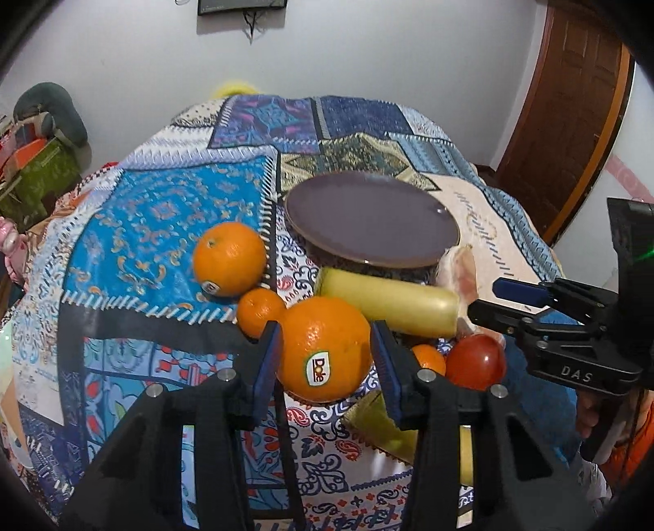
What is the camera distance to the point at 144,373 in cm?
13.0

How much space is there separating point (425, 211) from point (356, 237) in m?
0.110

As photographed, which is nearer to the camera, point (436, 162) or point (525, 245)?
point (525, 245)

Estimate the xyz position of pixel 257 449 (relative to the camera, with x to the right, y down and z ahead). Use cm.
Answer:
(-4.3, 11.3, 11.8)

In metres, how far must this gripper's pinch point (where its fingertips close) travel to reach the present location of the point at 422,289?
0.078

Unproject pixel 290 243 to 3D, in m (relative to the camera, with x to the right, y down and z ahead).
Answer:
(-0.035, -0.019, 0.232)

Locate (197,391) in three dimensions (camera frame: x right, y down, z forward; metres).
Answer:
(-0.040, 0.039, 0.063)

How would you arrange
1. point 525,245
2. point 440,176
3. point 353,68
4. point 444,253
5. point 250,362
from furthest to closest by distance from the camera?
point 353,68 → point 440,176 → point 525,245 → point 444,253 → point 250,362

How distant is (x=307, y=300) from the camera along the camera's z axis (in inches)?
5.78

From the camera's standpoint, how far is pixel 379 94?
116.8 centimetres

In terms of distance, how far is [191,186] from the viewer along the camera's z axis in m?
0.285

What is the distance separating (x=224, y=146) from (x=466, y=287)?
392mm

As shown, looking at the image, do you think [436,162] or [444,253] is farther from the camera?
[436,162]

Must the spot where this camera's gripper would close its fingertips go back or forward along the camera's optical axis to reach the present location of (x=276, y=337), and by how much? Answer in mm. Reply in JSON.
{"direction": "back", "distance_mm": 25}

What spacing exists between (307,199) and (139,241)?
0.187 m

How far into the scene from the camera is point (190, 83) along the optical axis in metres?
0.835

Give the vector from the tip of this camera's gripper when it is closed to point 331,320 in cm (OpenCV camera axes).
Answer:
(0.2, -0.4, 0.5)

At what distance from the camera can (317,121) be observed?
18.56 inches

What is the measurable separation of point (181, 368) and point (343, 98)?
64.2cm

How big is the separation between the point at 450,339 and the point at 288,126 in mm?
460

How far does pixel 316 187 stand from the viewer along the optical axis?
11.74 inches

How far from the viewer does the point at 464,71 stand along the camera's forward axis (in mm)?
1093

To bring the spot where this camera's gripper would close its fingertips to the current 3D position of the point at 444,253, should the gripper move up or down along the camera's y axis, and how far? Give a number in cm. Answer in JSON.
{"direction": "up", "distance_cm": 4.4}

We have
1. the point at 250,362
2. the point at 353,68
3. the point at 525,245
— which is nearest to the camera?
the point at 250,362

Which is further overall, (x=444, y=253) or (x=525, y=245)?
(x=525, y=245)

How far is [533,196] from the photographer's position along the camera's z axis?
1.445m

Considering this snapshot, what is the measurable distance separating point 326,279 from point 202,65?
1.267 metres
